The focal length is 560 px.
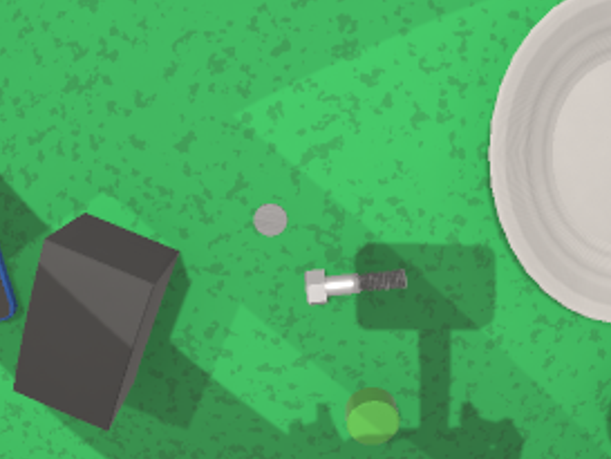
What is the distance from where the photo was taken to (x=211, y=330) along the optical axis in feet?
1.124

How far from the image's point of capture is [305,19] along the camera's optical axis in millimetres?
296

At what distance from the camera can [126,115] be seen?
31.0 centimetres

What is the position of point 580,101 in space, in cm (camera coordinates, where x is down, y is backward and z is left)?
(-8.2, -29.9, -15.9)

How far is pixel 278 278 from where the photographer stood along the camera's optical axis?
0.334 meters

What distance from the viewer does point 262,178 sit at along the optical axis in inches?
12.55

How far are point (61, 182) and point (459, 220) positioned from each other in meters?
0.239

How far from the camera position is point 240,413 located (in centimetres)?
35.8

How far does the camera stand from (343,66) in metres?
0.303

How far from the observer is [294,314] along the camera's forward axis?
0.340 meters

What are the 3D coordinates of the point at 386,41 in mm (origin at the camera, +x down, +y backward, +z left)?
(-106, -299, -43)
